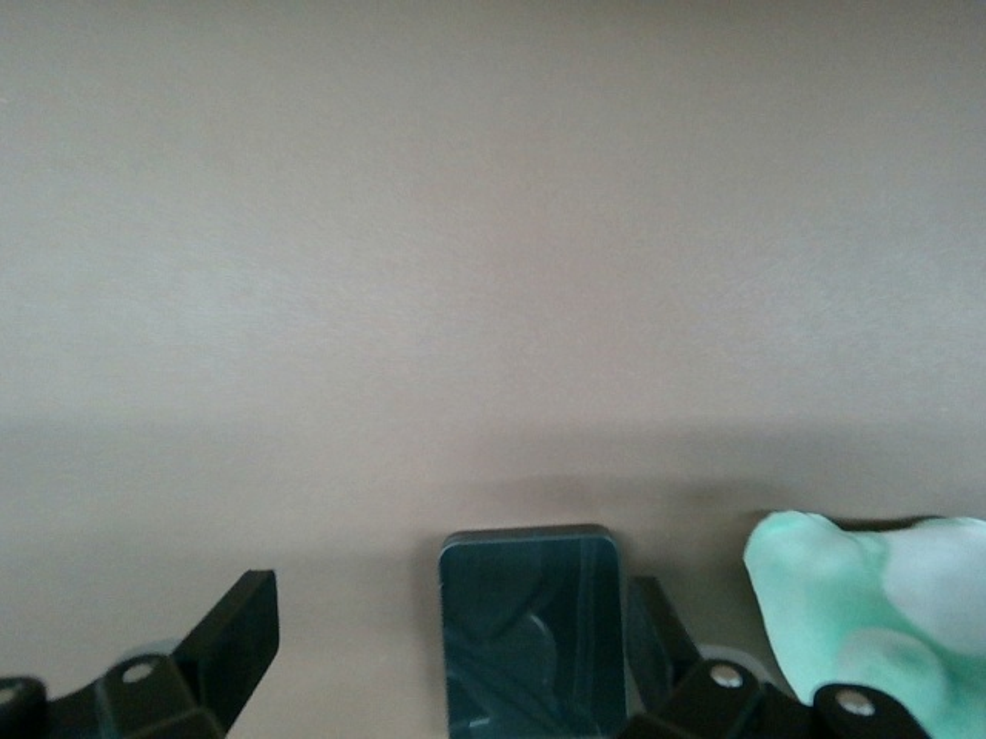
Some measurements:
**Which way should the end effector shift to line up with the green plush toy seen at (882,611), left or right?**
right

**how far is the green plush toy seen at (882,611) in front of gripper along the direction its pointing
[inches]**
0.2

